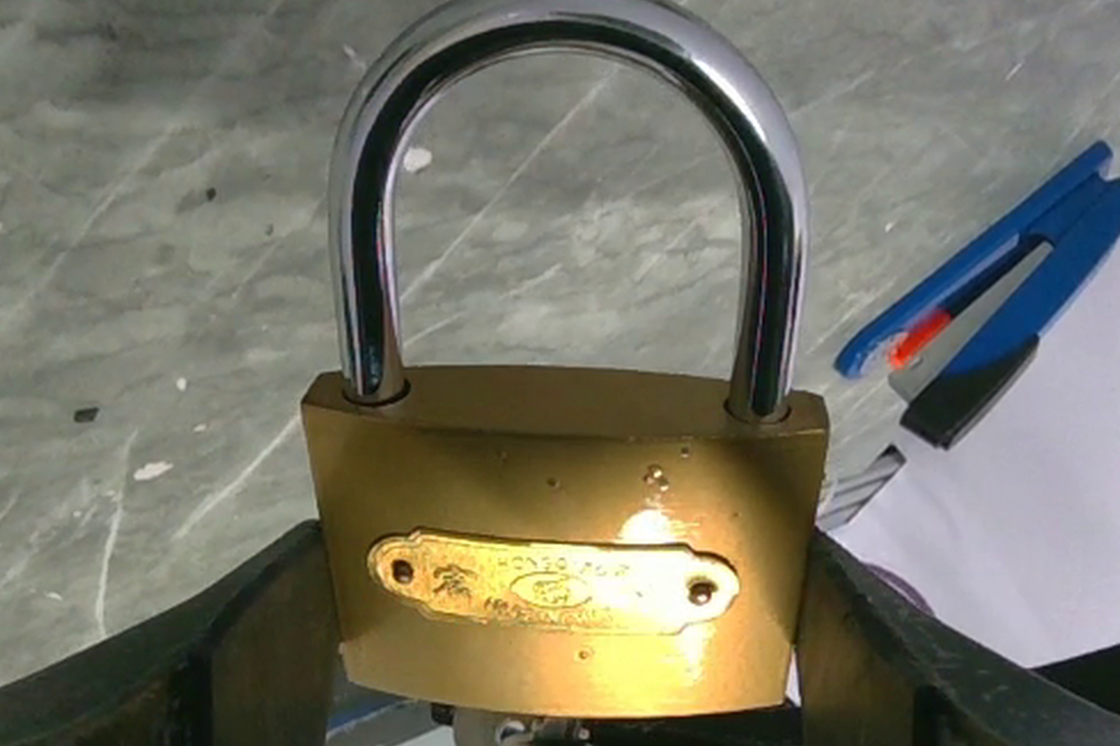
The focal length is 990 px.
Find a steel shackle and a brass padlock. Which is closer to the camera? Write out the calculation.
Steel shackle: pixel (535, 12), depth ≈ 9.5 cm
Brass padlock: pixel (568, 506), depth ≈ 12.4 cm
Comparison: 9.5 < 12.4
Closer to the camera: steel shackle
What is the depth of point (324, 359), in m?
0.231
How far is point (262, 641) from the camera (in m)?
0.105
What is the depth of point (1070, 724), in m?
0.079
